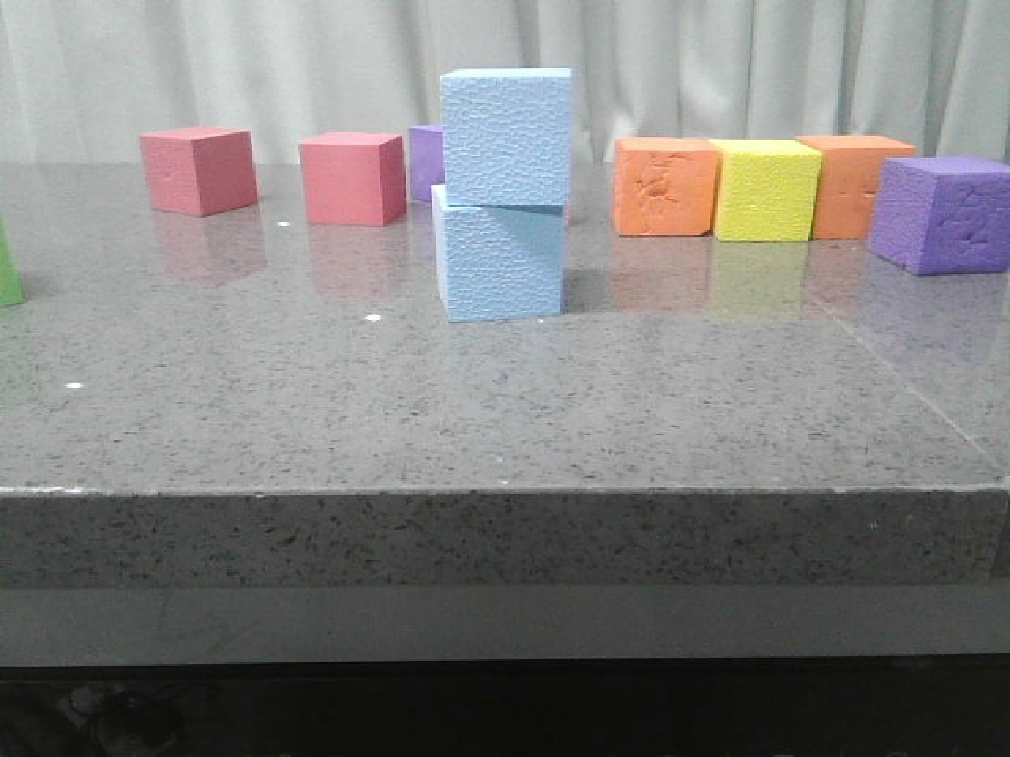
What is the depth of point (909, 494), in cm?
25.5
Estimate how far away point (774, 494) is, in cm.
25.6
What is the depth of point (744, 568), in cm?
26.7
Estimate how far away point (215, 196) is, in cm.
61.6
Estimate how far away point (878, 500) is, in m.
0.255
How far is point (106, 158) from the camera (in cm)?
84.3
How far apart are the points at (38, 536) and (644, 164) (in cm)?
41.4
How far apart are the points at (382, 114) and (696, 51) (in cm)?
33.7
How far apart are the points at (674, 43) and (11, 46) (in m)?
0.696
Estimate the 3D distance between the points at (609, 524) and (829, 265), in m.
0.365
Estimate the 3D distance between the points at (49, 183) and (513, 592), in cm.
80.8
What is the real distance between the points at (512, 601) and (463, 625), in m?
0.022
